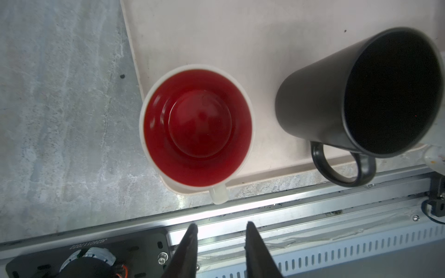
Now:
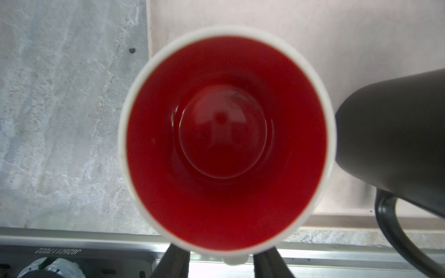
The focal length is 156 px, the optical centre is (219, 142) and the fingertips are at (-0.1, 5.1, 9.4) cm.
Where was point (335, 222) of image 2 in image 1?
[291, 171]
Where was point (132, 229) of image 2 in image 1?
[146, 212]
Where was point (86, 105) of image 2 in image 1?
[93, 123]
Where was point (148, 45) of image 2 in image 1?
[136, 71]
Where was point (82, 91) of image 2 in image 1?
[87, 113]
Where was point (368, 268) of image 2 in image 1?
[321, 200]
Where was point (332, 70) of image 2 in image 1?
[268, 66]
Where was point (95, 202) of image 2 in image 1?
[112, 198]
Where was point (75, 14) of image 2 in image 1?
[73, 56]
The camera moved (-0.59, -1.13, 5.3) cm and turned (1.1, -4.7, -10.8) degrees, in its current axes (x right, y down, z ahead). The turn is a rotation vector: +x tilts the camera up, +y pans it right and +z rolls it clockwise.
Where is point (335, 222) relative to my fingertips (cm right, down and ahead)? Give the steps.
Same point in image 1: (291, 171)
Lens distortion: small
Corrected for the turn = (291, 171) rotated by (-1.1, 4.7, 10.8) degrees = (300, 190)
Parallax in x = 300 − 335 = -35 px
Pixels from centre = 300 − 219 = 81 px
Depth = (focal length × move right − pixels from centre × move ahead) / parallax = (156 × (-0.59) − 81 × 5.3) / (-35) = (-92.04 − 429.3) / (-35) = -521.34 / (-35) = 14.9 cm
Right of the camera ≈ 11.2 cm
Down from the camera ≈ 7.1 cm
Offset = (right, down, depth) − fingertips = (11.2, 7.1, 14.9) − (-0.1, 5.1, 9.4) = (11.3, 2.0, 5.5) cm
Is that point where the fingertips would close? no
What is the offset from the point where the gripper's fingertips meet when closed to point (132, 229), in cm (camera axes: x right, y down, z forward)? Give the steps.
Same point in image 1: (146, 212)
Lens distortion: small
Corrected for the turn = (146, 212) rotated by (-1.1, 4.7, 10.8) degrees = (149, 200)
Parallax in y = 200 − 229 = -29 px
Pixels from centre = 200 − 142 = 58 px
Depth = (focal length × move down − pixels from centre × move ahead) / parallax = (156 × (-1.13) − 58 × 5.3) / (-29) = (-176.28 − 307.4) / (-29) = -483.68 / (-29) = 16.7 cm
Right of the camera ≈ -9.2 cm
Down from the camera ≈ 8.6 cm
Offset = (right, down, depth) − fingertips = (-9.2, 8.6, 16.7) − (-0.1, 5.1, 9.4) = (-9.1, 3.5, 7.3) cm
Is that point where the fingertips would close? no
